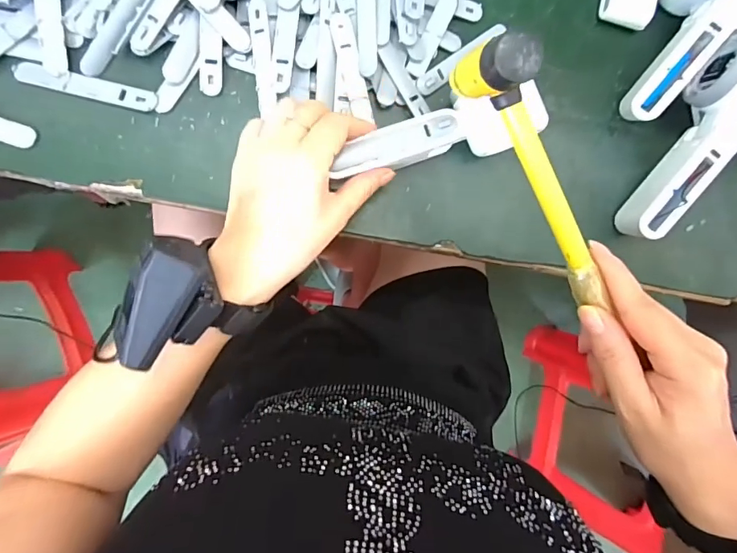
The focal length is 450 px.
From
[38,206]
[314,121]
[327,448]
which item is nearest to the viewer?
[327,448]

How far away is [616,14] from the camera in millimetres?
358

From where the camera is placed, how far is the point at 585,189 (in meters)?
0.360

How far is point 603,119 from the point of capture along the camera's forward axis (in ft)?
1.202

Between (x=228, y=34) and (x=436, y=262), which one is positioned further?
(x=436, y=262)

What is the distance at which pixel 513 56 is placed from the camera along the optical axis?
182 mm

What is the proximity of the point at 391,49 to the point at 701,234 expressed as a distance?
0.985 feet

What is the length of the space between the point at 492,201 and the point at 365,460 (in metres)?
0.211

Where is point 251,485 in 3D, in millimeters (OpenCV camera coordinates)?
(-51, 91, 212)

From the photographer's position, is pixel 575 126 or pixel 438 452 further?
pixel 575 126

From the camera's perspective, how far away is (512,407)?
3.447ft

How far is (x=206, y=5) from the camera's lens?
30.6 centimetres

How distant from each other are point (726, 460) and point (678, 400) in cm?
5.8

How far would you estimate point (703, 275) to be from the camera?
36.3 cm

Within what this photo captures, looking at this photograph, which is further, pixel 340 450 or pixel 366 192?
pixel 366 192

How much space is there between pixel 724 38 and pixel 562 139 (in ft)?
0.418

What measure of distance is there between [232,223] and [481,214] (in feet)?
0.608

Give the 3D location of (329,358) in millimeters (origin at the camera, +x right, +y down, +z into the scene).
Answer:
(-40, 84, 489)

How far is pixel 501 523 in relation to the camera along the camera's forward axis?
220 millimetres

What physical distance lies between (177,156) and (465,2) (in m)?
0.255

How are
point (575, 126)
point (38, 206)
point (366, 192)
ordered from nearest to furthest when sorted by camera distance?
point (366, 192), point (575, 126), point (38, 206)

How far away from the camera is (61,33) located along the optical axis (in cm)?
31.0

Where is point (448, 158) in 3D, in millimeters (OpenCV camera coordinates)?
(62, -91, 339)
